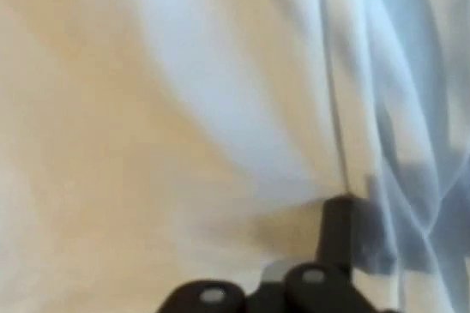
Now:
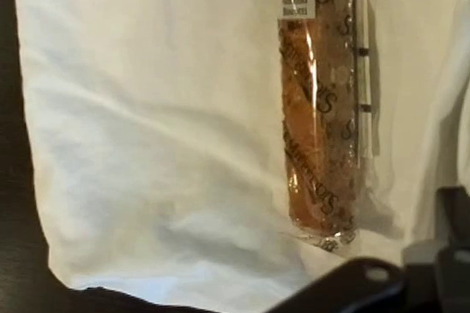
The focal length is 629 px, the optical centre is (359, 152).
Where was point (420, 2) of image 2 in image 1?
out of view
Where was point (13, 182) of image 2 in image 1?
out of view
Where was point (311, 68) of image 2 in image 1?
out of view
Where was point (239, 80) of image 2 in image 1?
out of view
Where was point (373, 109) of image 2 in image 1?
out of view
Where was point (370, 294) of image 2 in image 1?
on the gripper
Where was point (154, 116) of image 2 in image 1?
out of view
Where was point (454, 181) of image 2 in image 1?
moved
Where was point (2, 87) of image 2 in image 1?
out of view
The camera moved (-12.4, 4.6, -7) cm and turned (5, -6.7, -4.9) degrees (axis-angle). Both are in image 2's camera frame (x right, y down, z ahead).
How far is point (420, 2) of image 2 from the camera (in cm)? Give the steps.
In image 1: out of view, so can't triangulate
Depth by eye ≈ 25.7 cm
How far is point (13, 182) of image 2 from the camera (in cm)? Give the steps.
In image 1: out of view, so can't triangulate
Depth by eye ≈ 38.0 cm
